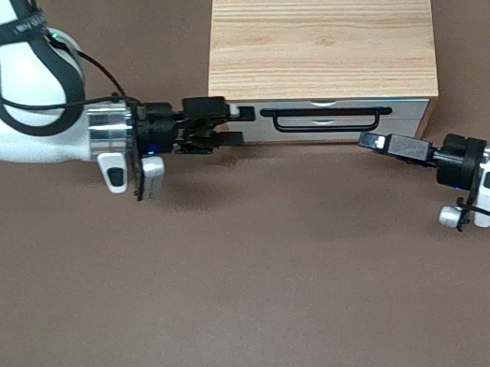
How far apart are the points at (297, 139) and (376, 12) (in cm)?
27.7
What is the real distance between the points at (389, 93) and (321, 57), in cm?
11.9
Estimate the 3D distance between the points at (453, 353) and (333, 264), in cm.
24.3
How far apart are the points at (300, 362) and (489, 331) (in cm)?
31.7
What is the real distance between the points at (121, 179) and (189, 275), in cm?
26.7
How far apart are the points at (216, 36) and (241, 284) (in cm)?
41.6
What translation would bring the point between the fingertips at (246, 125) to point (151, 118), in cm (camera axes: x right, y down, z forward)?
-12.0, -0.7, -8.3
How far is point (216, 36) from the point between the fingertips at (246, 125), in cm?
15.2
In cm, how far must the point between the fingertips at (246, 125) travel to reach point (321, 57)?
15.6
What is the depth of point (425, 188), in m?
1.094
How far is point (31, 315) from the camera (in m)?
1.020
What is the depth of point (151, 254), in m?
1.055
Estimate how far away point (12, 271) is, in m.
1.045
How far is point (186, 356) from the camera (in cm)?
100.2
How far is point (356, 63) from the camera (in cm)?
93.4
